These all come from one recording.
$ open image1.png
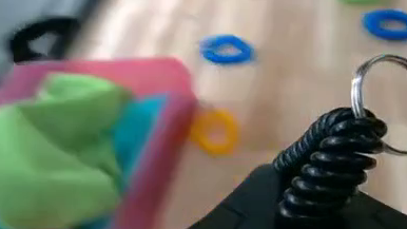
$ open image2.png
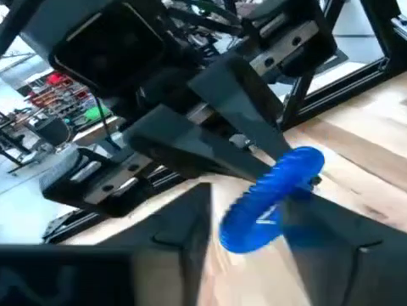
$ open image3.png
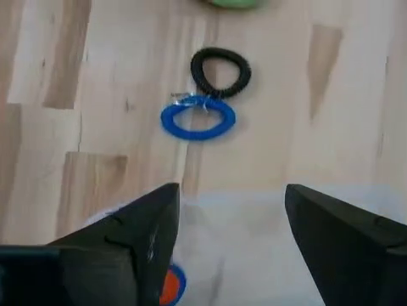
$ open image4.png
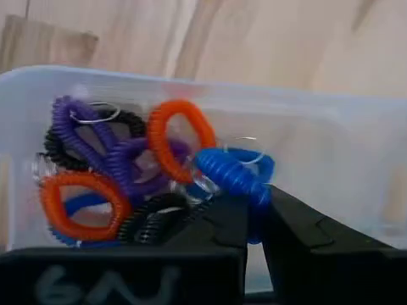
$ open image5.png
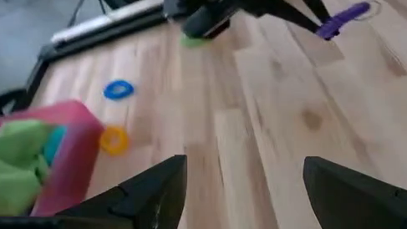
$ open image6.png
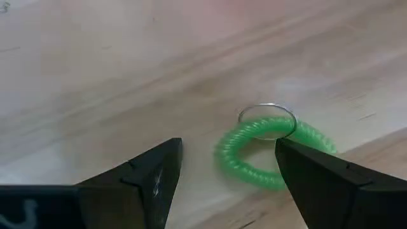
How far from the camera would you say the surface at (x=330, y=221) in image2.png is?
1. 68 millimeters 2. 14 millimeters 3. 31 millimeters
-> 1
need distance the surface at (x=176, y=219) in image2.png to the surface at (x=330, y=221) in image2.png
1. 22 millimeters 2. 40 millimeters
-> 2
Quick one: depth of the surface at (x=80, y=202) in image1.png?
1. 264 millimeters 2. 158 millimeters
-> 1
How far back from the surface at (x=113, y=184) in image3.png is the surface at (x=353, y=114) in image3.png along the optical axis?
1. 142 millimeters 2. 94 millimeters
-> 2
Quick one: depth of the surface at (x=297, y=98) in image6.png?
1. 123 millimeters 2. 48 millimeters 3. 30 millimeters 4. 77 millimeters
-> 1
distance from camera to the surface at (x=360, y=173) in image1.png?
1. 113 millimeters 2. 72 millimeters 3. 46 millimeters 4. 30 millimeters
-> 2
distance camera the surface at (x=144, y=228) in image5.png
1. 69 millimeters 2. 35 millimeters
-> 1
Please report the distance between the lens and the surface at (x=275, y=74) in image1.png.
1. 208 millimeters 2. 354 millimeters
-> 2
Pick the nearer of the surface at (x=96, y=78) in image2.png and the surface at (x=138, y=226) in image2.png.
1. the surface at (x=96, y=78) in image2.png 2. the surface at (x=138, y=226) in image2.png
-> 2
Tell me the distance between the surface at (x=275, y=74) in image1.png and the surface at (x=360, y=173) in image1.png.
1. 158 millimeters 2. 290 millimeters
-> 2
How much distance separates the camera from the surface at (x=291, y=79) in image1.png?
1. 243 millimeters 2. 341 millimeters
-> 2
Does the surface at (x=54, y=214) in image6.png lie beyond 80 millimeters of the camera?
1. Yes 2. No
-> 2
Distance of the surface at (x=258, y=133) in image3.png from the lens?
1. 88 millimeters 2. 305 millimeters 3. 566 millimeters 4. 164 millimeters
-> 2
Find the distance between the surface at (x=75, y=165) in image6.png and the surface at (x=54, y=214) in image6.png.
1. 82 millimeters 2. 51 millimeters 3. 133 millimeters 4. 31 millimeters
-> 1
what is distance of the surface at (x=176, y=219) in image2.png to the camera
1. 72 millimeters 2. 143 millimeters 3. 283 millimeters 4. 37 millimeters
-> 1
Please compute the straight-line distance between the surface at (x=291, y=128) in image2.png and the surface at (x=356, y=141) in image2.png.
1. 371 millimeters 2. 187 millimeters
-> 2
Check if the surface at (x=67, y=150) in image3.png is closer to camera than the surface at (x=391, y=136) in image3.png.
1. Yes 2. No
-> 1
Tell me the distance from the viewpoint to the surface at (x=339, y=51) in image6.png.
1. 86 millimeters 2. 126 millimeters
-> 2
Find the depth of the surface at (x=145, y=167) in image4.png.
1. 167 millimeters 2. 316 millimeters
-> 1
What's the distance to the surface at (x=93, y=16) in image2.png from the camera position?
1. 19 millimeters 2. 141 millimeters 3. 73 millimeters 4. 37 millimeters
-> 2
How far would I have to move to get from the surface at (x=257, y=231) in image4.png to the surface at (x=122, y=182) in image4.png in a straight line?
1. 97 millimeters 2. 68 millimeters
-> 1
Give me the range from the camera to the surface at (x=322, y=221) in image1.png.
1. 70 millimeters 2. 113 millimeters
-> 1
